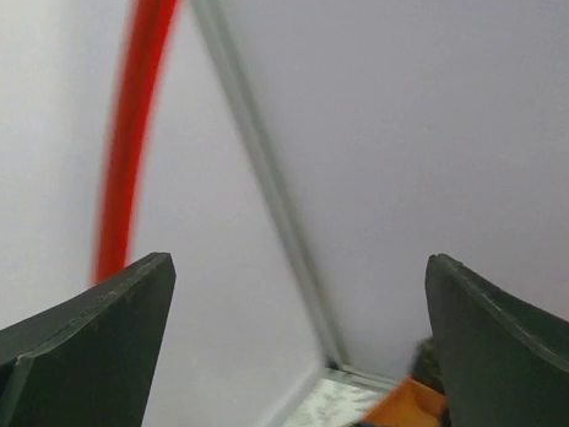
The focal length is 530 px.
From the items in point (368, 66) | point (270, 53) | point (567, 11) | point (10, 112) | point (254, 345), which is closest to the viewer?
point (567, 11)

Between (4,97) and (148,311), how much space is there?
46.4cm

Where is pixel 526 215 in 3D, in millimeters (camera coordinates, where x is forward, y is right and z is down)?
(540, 254, 2)

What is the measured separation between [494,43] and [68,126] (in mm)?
432

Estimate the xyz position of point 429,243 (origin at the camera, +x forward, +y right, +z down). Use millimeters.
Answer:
(643, 179, 37)

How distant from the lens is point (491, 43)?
48.6 cm

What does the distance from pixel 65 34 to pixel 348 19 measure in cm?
30.0

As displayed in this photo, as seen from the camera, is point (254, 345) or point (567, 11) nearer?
point (567, 11)

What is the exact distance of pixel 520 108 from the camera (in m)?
0.494

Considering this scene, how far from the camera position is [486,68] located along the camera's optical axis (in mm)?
500

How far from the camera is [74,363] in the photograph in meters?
0.089

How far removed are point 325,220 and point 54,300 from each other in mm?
364

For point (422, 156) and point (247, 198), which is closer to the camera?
point (422, 156)

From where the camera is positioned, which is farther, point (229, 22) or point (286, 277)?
point (286, 277)

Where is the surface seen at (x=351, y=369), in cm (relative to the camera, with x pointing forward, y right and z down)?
(76.6, 9.8, 22.6)

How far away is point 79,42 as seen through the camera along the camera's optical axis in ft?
1.810

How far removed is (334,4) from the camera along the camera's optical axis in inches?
22.89

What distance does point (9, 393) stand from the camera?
70 mm

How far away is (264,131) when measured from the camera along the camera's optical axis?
0.727 meters

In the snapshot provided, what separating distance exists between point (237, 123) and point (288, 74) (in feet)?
0.309

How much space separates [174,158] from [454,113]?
32.5 centimetres

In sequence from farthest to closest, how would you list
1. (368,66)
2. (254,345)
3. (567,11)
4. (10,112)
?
(254,345) → (368,66) → (10,112) → (567,11)

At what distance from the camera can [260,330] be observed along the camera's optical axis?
733 millimetres
